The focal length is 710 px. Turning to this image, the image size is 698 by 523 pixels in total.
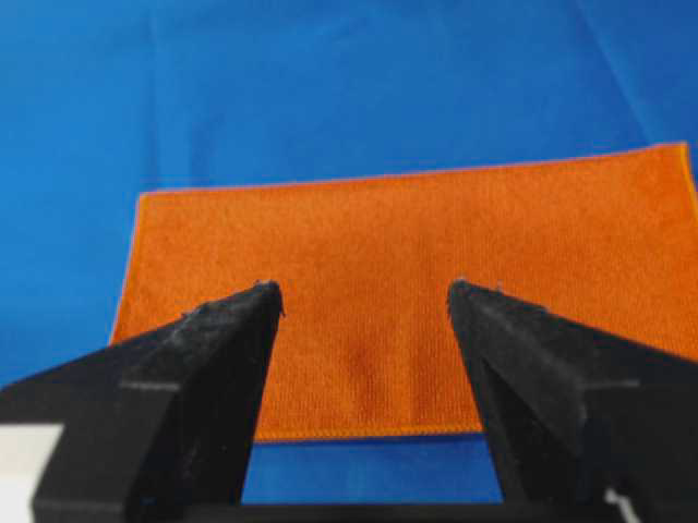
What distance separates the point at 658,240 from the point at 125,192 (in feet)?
0.926

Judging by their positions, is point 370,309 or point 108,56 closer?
point 370,309

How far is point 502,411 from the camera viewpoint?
128mm

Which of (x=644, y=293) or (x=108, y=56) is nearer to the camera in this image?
(x=644, y=293)

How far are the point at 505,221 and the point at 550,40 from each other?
146 mm

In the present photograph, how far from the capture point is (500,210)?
36.1cm

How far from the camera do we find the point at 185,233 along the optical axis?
1.235ft

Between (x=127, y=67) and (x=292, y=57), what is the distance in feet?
0.361

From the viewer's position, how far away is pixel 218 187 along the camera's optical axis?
15.51 inches

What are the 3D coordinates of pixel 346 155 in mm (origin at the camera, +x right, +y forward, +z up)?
(1, 397, 65)

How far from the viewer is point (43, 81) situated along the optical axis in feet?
1.531

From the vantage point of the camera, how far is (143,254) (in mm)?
372

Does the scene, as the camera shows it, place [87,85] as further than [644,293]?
Yes

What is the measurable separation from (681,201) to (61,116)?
36.2 cm

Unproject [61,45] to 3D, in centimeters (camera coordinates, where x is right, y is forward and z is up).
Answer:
(-19.4, 48.6, 15.6)

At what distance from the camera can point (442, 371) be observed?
12.39 inches

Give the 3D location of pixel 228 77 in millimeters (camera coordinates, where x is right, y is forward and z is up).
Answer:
(-73, 445, 122)

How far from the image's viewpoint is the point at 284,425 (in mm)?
312

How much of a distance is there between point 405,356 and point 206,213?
0.138m

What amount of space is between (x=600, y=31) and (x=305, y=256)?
0.237m

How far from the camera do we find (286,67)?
445 millimetres
